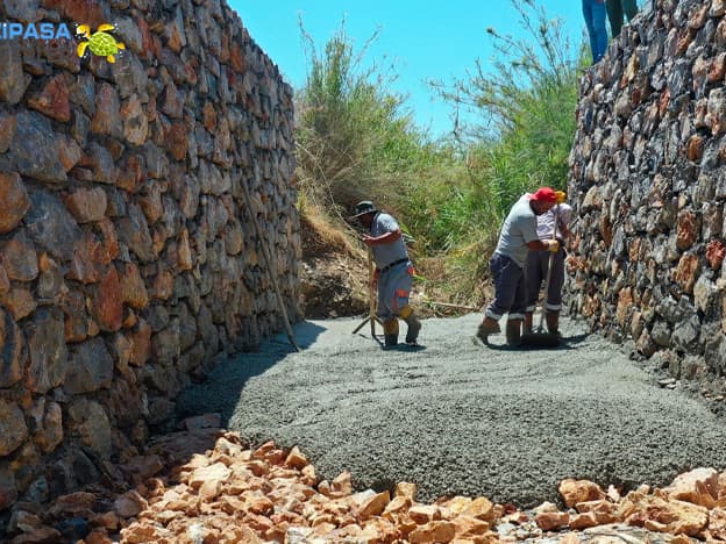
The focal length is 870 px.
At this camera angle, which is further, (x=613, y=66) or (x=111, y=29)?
(x=613, y=66)

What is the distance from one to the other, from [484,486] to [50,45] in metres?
2.77

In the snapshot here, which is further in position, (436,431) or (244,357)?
(244,357)

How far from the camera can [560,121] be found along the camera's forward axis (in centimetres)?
1154

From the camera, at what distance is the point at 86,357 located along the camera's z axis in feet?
13.5

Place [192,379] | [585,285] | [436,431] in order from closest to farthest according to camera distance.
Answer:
1. [436,431]
2. [192,379]
3. [585,285]

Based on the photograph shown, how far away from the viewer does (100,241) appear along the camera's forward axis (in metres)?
4.31

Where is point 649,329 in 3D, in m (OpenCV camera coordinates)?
(2.02, 0.41, 6.11)

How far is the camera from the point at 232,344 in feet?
21.5

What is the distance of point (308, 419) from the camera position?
4.68 m

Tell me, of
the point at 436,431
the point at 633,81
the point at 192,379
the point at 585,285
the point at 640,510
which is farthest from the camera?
the point at 585,285

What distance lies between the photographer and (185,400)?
17.1 ft

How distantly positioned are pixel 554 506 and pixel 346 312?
26.5 ft

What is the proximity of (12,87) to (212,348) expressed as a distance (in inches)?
114

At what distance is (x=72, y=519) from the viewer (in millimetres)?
3485

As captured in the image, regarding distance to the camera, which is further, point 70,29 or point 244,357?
point 244,357

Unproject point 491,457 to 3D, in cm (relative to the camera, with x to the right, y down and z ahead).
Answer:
(58, 84, 394)

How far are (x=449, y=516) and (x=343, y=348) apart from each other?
3.83 metres

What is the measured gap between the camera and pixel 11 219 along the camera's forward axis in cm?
347

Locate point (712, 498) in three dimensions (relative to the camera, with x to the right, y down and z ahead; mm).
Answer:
(1478, 957, 3674)

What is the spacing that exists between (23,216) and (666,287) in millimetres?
4098

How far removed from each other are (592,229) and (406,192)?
6.96 meters

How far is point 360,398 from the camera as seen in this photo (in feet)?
16.4
